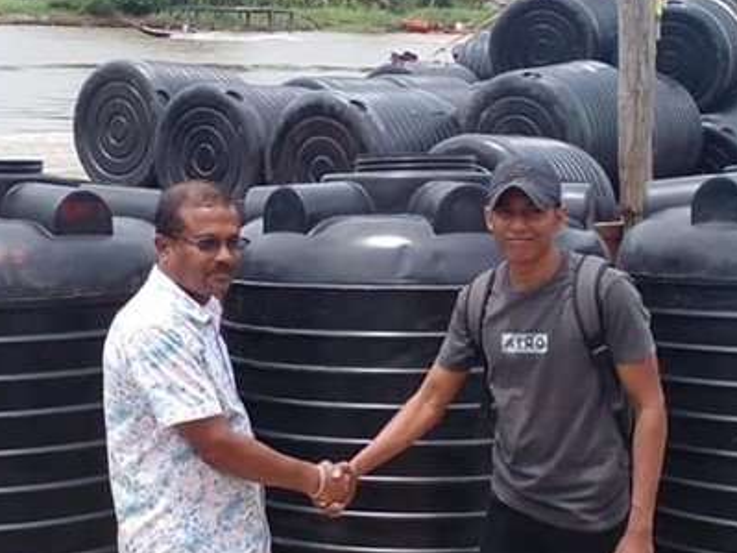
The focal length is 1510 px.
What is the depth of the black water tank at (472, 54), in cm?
1064.1
